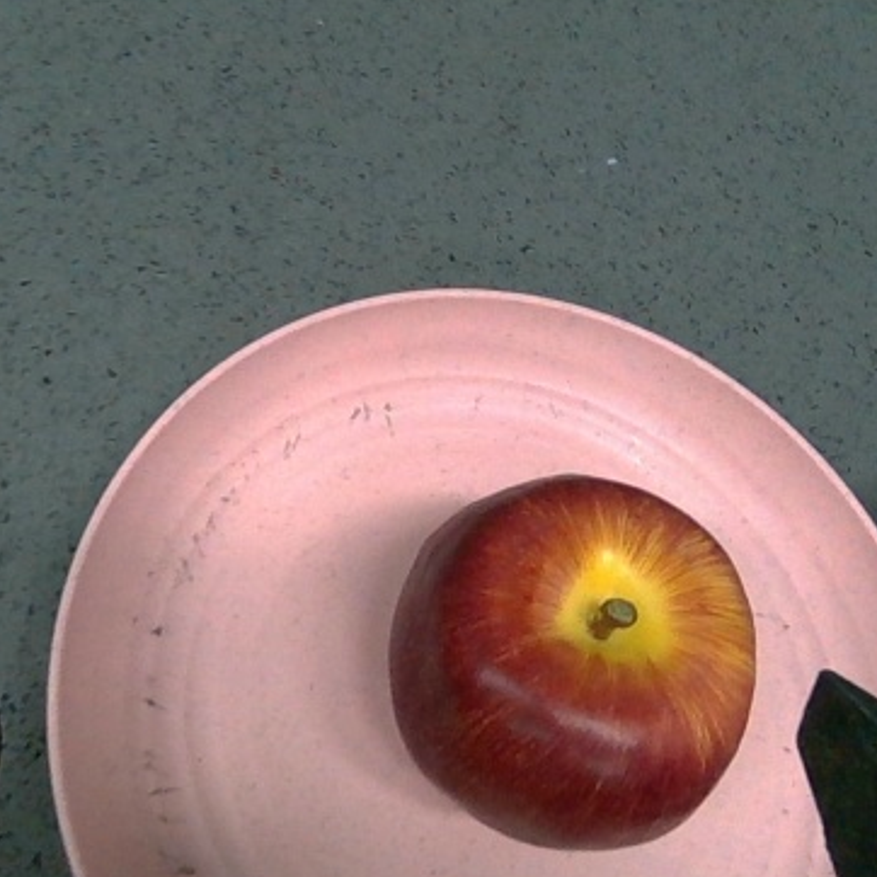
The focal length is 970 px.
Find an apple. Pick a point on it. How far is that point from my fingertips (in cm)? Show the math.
Where the fingertips would meet: at (399, 706), depth ~ 10.2 cm
Apple: at (575, 623), depth ~ 18.9 cm
Forward = object depth - fingertip depth = 18.9 - 10.2 = 8.7 cm
Right of the fingertips ~ 4.3 cm
Down from the fingertips ~ 0.0 cm
Distance = sqrt(forward**2 + right**2 + down**2) = sqrt(8.7**2 + 4.3**2 + 0.0**2) = 9.7 cm
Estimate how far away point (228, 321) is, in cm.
29.6
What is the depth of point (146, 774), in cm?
22.8
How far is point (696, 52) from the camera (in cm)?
38.1
